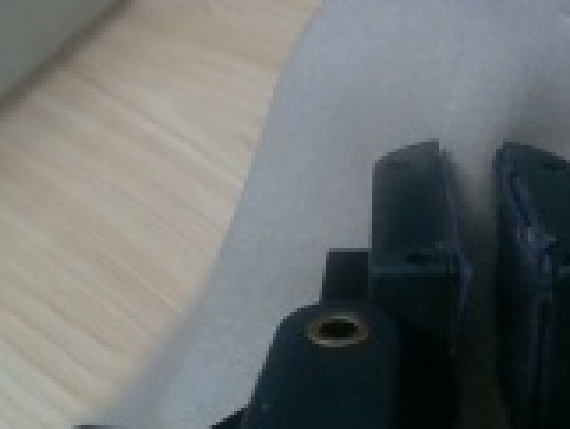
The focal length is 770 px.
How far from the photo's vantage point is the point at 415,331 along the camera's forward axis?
0.075 m

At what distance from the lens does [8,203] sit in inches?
13.40

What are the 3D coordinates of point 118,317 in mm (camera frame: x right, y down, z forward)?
(-59, 37, 291)

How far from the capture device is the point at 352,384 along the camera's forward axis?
0.208ft

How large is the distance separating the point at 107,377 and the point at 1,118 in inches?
6.14

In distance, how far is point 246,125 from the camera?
0.331m

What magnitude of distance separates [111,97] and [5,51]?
0.165 ft

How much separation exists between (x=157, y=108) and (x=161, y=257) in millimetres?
81

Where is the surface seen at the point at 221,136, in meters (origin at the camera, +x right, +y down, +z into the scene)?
(-0.026, -0.033, 0.331)

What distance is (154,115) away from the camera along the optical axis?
0.350 meters

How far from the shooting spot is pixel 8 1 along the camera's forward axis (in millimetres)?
353

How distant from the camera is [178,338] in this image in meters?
0.278

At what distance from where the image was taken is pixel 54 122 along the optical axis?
364mm

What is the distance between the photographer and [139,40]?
1.261 feet

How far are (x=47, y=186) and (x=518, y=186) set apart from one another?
28.5cm

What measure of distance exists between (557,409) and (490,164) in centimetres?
3.3

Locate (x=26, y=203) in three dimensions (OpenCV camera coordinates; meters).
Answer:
(-0.105, -0.005, 0.337)

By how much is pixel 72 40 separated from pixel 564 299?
1.173ft
